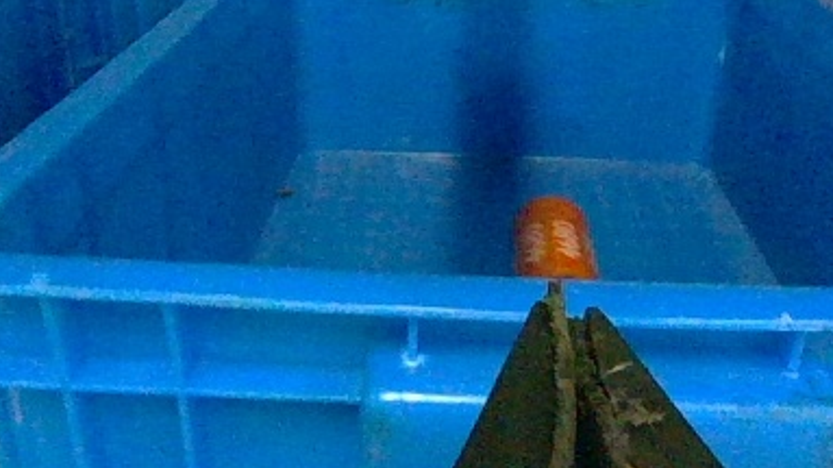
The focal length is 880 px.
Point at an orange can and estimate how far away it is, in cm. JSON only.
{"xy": [553, 223], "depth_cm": 47.0}
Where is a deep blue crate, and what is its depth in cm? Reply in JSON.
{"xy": [281, 205], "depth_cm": 55.5}
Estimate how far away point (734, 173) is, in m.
0.563
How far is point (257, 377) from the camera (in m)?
0.195
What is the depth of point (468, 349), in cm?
19.2
